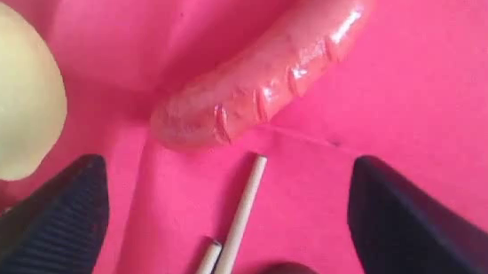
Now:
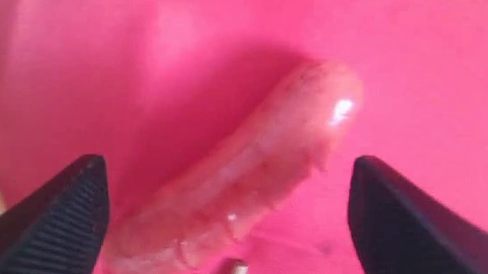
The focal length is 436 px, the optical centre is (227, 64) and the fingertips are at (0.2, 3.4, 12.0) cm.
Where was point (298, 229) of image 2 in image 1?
[314, 125]
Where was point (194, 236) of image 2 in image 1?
[233, 108]
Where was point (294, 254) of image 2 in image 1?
[309, 147]
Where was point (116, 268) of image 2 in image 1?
[162, 136]
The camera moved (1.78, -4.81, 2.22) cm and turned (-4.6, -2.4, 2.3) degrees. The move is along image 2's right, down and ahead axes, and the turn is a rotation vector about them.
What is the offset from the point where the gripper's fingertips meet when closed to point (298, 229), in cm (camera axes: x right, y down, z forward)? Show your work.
Same point in image 1: (314, 125)
Lens distortion: small
With the camera's turn undone = (314, 125) rotated by (4.6, 2.4, -2.3) degrees = (334, 86)
Parallax in y = 86 - 229 = -143 px
Pixels from centre = 86 - 64 = 22 px
Depth = (focal length * move down - pixels from centre * move ahead) / parallax = (436 * (-4.81) - 22 * 2.22) / (-143) = (-2097.16 - 48.84) / (-143) = -2146 / (-143) = 15.0 cm
Right of the camera = (x - centre x) * depth / focal length = (298 - 227) * 15.0 / 436 = 2.4 cm
Down from the camera = (y - centre y) * depth / focal length = (229 - 64) * 15.0 / 436 = 5.7 cm
Offset = (right, down, depth) - fingertips = (2.4, 5.7, 15.0) - (0.2, 3.4, 12.0) = (2.2, 2.3, 3.0) cm
Between the fingers? no
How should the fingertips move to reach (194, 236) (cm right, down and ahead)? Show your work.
Same point in image 1: (233, 108)
Lens distortion: small
With the camera's turn undone = (233, 108) rotated by (4.6, 2.4, -2.3) degrees = (252, 72)
Parallax in y = 72 - 236 = -164 px
Pixels from centre = 72 - 64 = 8 px
Depth = (focal length * move down - pixels from centre * move ahead) / parallax = (436 * (-4.81) - 8 * 2.22) / (-164) = (-2097.16 - 17.76) / (-164) = -2114.92 / (-164) = 12.9 cm
Right of the camera = (x - centre x) * depth / focal length = (194 - 227) * 12.9 / 436 = -1.0 cm
Down from the camera = (y - centre y) * depth / focal length = (236 - 64) * 12.9 / 436 = 5.1 cm
Offset = (right, down, depth) - fingertips = (-1.0, 5.1, 12.9) - (0.2, 3.4, 12.0) = (-1.2, 1.7, 0.9) cm
Between the fingers? no
